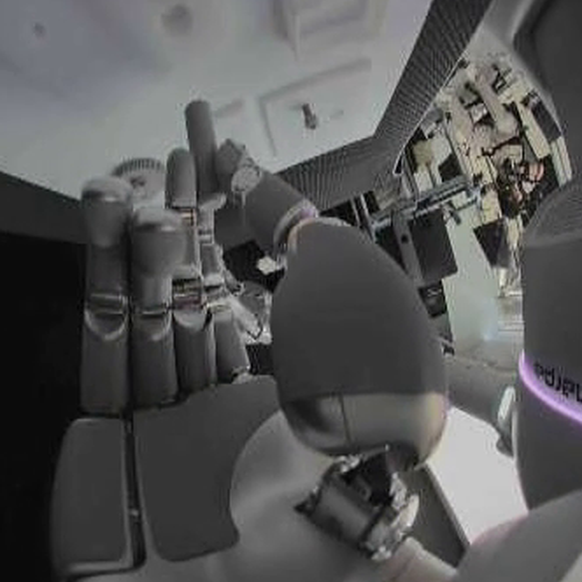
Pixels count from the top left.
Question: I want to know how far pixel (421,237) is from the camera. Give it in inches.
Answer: 49.4 in.

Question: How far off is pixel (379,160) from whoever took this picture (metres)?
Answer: 0.462 m.

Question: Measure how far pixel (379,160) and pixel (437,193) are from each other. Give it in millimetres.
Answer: 922 mm.

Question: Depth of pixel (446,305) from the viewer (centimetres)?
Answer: 331.2 cm.

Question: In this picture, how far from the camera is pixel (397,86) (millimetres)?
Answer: 229 mm.

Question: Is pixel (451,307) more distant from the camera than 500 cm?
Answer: No.

